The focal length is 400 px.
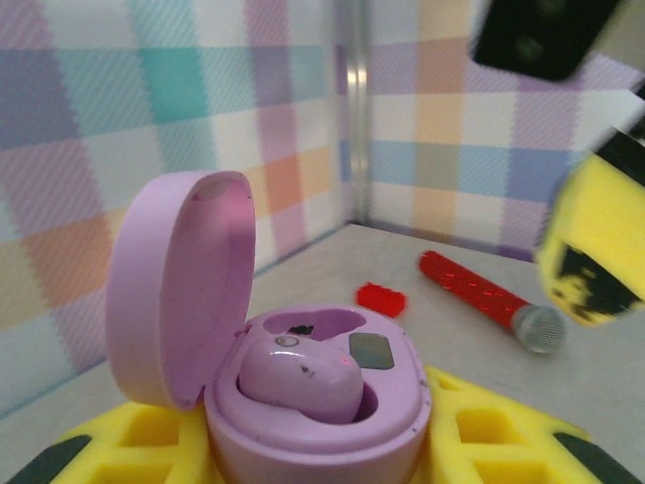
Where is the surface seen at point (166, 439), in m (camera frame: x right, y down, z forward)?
(-0.026, 0.034, 0.068)

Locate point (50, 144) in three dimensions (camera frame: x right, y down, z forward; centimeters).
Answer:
(-27.9, -10.4, 41.1)

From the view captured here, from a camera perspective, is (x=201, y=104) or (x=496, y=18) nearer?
(x=496, y=18)

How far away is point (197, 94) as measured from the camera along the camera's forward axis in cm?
53.2

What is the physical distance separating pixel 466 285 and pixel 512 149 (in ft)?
0.942

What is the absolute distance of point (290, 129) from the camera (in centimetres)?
68.8

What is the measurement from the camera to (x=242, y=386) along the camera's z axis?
2.58 inches

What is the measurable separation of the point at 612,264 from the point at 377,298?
1.356 feet

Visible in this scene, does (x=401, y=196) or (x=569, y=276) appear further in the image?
(x=401, y=196)

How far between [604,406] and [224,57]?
0.603m

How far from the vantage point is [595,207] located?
0.128 m

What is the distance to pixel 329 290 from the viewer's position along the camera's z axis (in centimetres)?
58.8

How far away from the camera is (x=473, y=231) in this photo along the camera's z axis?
753mm

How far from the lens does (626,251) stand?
4.76 inches

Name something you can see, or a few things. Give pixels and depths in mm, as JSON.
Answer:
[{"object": "silver metal corner post", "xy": [355, 111], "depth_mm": 792}, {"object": "pale grey marbled tabletop", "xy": [605, 373], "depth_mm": 399}, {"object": "small red studded plastic block", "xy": [381, 298], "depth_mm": 525}]

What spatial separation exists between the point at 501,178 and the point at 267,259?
433 millimetres

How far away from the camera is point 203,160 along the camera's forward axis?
0.560 metres

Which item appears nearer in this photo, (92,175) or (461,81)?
(92,175)
